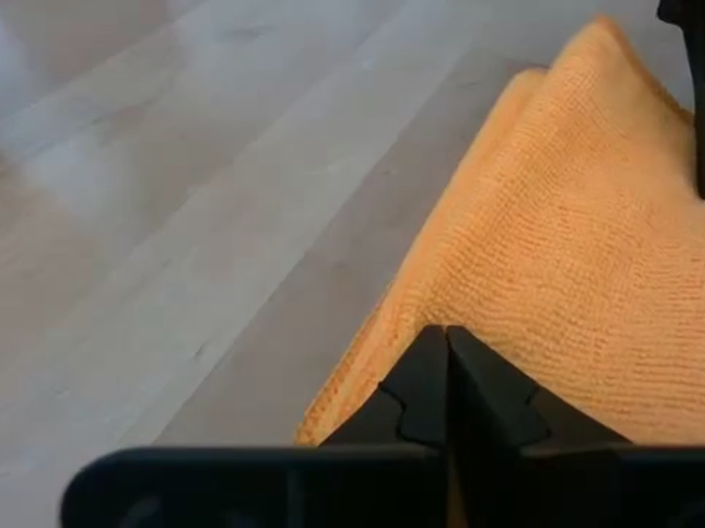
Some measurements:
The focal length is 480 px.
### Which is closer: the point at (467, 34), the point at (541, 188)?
the point at (541, 188)

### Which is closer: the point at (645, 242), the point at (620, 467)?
the point at (620, 467)

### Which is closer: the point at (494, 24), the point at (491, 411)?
the point at (491, 411)

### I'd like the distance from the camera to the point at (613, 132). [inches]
5.4 inches

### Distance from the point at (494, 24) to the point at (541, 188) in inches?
4.1 inches

